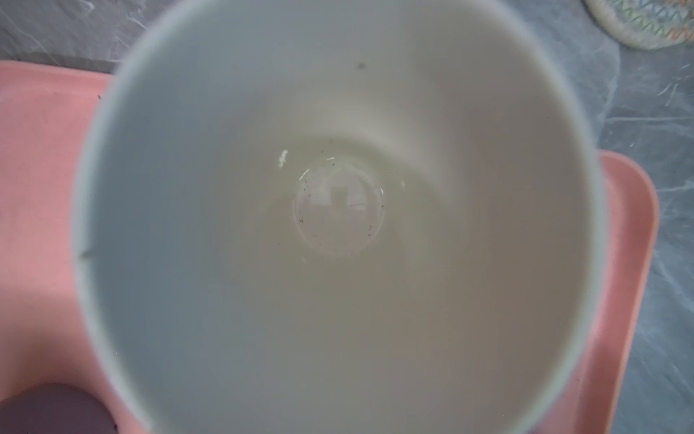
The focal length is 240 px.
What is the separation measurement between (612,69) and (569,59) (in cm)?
2.5

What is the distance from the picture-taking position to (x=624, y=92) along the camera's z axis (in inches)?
5.50

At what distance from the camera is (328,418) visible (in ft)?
0.199

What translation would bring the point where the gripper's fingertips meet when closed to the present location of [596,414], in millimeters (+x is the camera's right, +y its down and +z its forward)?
(154, 63, 50)

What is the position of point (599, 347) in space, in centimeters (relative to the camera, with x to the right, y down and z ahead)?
(15.6, 7.7, 14.5)

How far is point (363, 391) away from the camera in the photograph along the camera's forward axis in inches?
2.56

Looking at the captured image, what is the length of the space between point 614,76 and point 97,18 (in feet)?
0.968

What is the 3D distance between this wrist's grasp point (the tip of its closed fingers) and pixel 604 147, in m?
0.184

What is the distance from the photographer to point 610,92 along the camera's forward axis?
0.140 m

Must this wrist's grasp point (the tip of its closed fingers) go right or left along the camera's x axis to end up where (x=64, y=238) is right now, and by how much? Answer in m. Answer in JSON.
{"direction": "left", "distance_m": 0.160}

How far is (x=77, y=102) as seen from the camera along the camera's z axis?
0.137 m

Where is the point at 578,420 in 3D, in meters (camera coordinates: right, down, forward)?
(0.147, 0.121, 0.150)

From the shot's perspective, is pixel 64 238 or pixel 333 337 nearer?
pixel 333 337

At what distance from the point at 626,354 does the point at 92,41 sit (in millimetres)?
343

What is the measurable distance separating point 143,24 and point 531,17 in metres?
0.218

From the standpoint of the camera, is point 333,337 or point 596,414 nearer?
point 333,337

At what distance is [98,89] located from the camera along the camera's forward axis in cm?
13.4

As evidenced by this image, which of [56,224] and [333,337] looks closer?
[333,337]

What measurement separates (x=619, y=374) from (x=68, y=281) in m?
0.322

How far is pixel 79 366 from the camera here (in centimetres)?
14.9

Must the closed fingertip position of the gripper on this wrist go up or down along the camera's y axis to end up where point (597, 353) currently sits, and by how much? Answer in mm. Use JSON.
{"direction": "down", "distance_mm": 30}

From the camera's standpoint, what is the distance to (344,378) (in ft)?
0.232

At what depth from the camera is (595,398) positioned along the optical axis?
0.477 ft

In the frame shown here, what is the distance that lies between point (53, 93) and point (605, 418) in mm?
359

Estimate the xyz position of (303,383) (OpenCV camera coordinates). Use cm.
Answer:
(-0.9, 4.3, 6.5)
